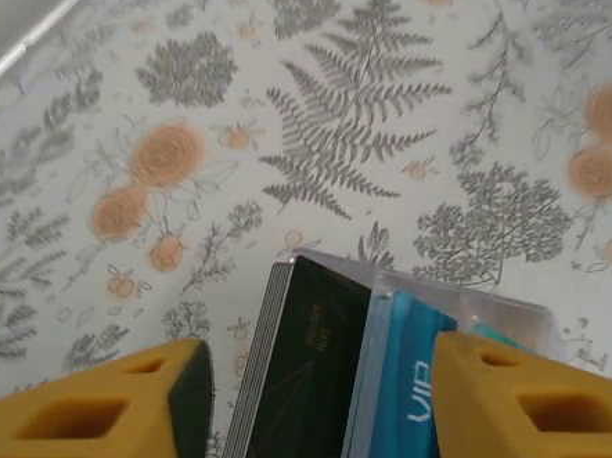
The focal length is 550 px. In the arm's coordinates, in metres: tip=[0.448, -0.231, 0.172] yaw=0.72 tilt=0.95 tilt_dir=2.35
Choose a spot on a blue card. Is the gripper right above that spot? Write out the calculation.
Blue card: pixel (406, 382)
Going straight down, the gripper lands at: (351, 411)
Error right in the image ≈ 0.020 m
Error up in the image ≈ 0.011 m
Image right, in the arm's axes = (cos(yaw), sin(yaw)) = (cos(0.72), sin(0.72)) = (0.752, 0.659)
Image up, in the arm's axes = (-sin(yaw), cos(yaw)) = (-0.659, 0.752)
Move = error right * image right + error up * image up = 0.020 * (0.752, 0.659) + 0.011 * (-0.659, 0.752) = (0.008, 0.021) m
New position = tip + move = (0.448, -0.231) + (0.008, 0.021) = (0.456, -0.210) m
Length of the move = sqrt(0.008^2 + 0.021^2) = 0.022 m
Lined up (within 0.02 m)? 0.022 >= 0.02, so no
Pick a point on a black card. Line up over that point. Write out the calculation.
Black card: pixel (309, 367)
Going straight down, the gripper lands at: (351, 411)
Error right in the image ≈ -0.014 m
Error up in the image ≈ 0.015 m
Image right, in the arm's axes = (cos(yaw), sin(yaw)) = (cos(0.72), sin(0.72)) = (0.752, 0.659)
Image up, in the arm's axes = (-sin(yaw), cos(yaw)) = (-0.659, 0.752)
Move = error right * image right + error up * image up = -0.014 * (0.752, 0.659) + 0.015 * (-0.659, 0.752) = (-0.020, 0.002) m
New position = tip + move = (0.448, -0.231) + (-0.020, 0.002) = (0.428, -0.229) m
Length of the move = sqrt((-0.020)^2 + 0.002^2) = 0.02010 m
Already lined up (within 0.02 m)? 0.02010 >= 0.02, so no
